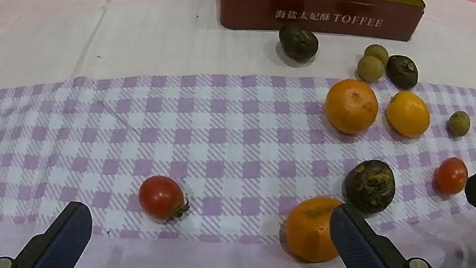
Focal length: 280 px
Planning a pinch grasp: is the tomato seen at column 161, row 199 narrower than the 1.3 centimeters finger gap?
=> no
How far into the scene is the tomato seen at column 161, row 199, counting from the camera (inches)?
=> The tomato seen at column 161, row 199 sits about 6.4 inches away.
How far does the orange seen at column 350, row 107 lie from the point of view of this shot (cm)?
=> I'd estimate 18.5 centimeters.
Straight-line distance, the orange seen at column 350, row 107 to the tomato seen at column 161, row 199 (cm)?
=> About 14.3 centimeters.
